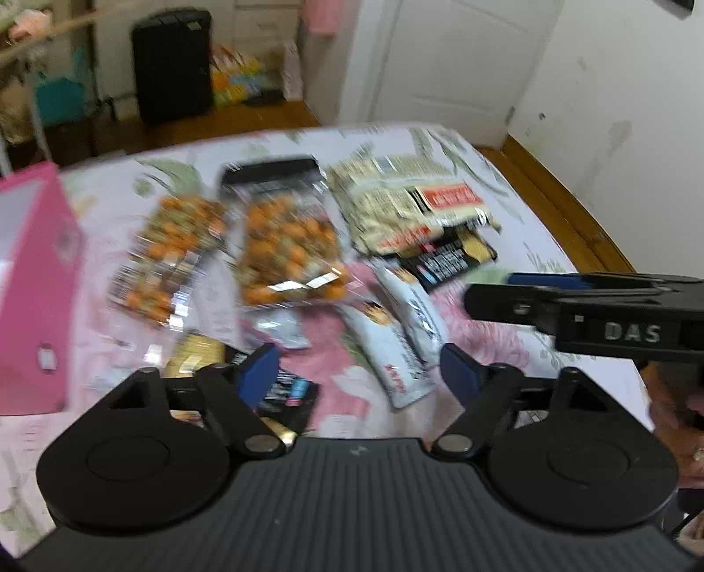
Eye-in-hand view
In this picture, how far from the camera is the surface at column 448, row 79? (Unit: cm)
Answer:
It's 121.4 cm away.
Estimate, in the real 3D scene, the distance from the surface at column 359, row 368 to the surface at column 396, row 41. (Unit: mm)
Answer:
~1233 mm
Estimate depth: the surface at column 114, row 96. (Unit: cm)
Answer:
I'd say 107.8 cm.
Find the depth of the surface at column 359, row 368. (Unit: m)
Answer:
It's 0.243 m away.
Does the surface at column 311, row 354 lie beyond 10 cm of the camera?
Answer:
Yes
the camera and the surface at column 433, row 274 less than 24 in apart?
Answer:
Yes
